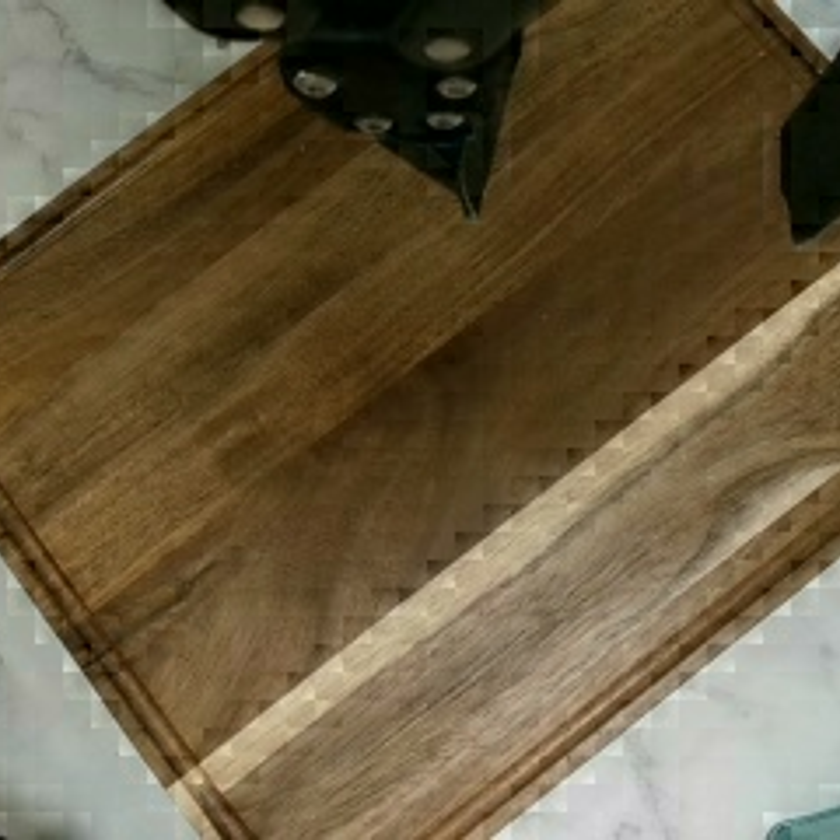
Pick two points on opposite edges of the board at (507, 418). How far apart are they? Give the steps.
Real size: about 31.7 cm
Opposite edges: (241, 63), (696, 671)
Size in the image = sqrt((696 - 241)^2 + (671 - 63)^2) = 759 px
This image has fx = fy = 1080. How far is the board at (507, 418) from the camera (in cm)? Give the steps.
Depth = focal length * real size / size in the image = 1080 * 31.7 / 759 = 45.1 cm
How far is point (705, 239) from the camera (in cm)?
44.6
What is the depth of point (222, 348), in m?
0.446
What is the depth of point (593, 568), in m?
0.426
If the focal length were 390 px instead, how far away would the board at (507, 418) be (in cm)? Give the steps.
Depth = focal length * real size / size in the image = 390 * 31.7 / 759 = 16.3 cm
